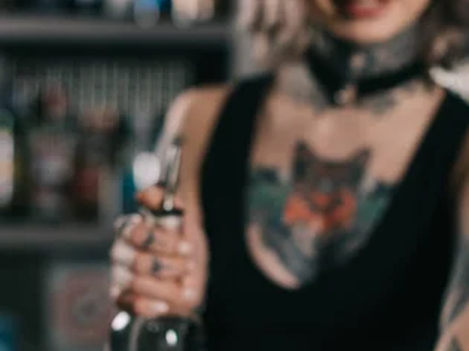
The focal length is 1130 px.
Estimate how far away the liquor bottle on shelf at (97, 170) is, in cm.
283.6
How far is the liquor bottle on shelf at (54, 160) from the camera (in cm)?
279.7
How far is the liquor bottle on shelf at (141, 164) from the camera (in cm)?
287.7
